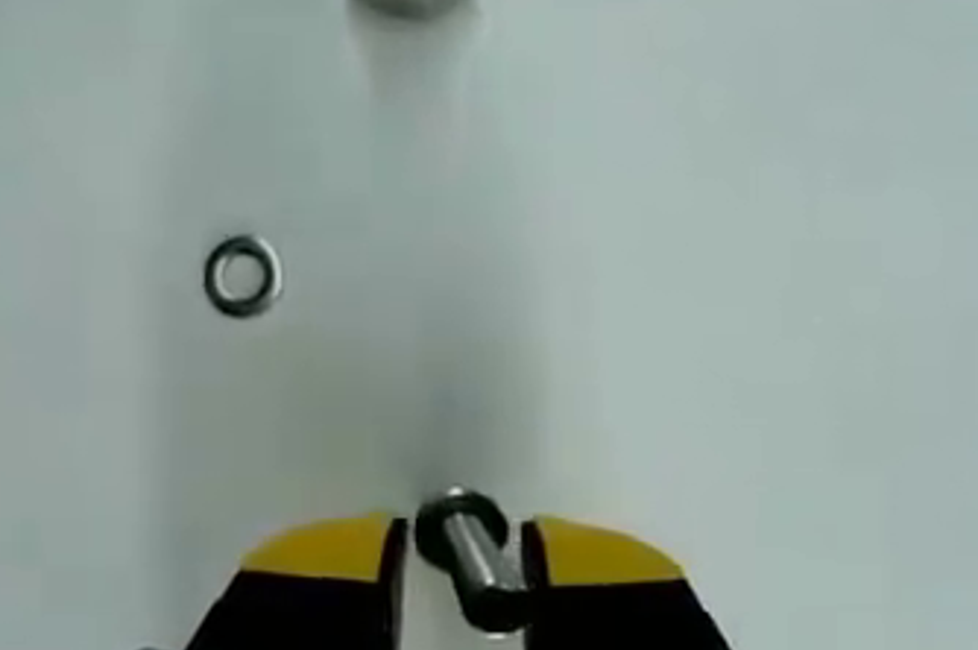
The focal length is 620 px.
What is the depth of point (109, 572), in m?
0.124
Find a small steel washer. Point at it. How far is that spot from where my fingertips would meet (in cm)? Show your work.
Where the fingertips would meet: pixel (456, 537), depth: about 12.5 cm
Small steel washer: pixel (256, 250), depth: about 14.4 cm
Ahead = object depth - fingertip depth = 14.4 - 12.5 = 1.9 cm
Right of the fingertips: about -4.7 cm
Down from the fingertips: about -6.2 cm
Distance = sqrt(ahead^2 + right^2 + down^2) = sqrt(1.9^2 + (-4.7)^2 + (-6.2)^2) = 8.0 cm
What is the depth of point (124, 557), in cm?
12.5
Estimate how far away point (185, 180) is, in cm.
14.7
